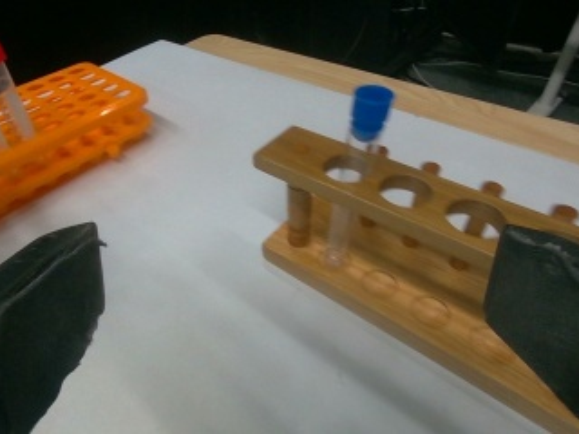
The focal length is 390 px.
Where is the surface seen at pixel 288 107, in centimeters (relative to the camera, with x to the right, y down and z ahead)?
(-0.2, -11.3, 40.8)

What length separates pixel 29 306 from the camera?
58mm

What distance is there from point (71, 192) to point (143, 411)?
0.21m

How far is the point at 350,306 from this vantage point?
23.1 centimetres

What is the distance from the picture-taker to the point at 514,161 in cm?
32.9

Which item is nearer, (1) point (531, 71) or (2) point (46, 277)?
(2) point (46, 277)

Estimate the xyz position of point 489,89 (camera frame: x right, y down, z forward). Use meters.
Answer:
(0.816, -0.525, 1.691)

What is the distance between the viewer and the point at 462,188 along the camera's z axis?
0.583 feet

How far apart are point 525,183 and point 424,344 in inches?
6.83

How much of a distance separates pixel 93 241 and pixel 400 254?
0.655 ft

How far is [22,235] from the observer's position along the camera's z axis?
28.4cm

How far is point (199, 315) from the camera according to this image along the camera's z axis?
0.766ft

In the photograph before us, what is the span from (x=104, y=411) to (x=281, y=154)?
16.0 cm

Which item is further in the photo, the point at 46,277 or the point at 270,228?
the point at 270,228

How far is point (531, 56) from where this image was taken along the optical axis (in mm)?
1879

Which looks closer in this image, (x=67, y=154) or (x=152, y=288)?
(x=152, y=288)

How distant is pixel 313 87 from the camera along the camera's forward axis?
0.43 m
